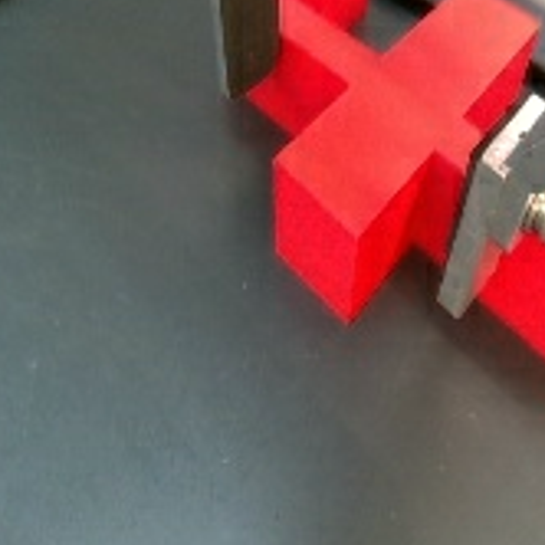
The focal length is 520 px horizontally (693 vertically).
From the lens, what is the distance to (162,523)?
0.13 meters

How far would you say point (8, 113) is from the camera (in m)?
0.20

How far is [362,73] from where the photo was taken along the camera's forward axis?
0.16m

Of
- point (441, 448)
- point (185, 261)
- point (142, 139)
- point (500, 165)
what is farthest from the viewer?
point (142, 139)

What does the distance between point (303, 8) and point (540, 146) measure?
9.9 cm

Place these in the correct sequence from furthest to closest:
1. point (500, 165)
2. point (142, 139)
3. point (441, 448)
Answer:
1. point (142, 139)
2. point (441, 448)
3. point (500, 165)

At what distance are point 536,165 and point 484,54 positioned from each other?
2.89 inches

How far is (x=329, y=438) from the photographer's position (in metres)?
0.14

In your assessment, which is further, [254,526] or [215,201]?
[215,201]

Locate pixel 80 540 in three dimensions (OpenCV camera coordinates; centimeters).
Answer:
(-4.5, 4.8, 12.5)

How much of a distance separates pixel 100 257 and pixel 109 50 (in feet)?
0.27

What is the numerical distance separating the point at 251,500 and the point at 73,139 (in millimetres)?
119

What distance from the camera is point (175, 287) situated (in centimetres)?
15.8

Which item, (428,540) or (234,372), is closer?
(428,540)

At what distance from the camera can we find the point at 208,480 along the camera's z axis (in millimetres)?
131

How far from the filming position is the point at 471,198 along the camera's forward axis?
0.12 meters

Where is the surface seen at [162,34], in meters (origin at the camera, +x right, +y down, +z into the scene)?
(-0.045, -0.075, 0.217)

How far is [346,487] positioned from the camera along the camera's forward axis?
0.13 meters

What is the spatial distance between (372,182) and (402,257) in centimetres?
3.3

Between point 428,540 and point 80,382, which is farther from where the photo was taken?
point 80,382

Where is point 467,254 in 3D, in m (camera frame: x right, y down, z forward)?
(0.049, -0.003, 0.124)

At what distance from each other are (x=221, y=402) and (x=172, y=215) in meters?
0.05

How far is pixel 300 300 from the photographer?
155mm
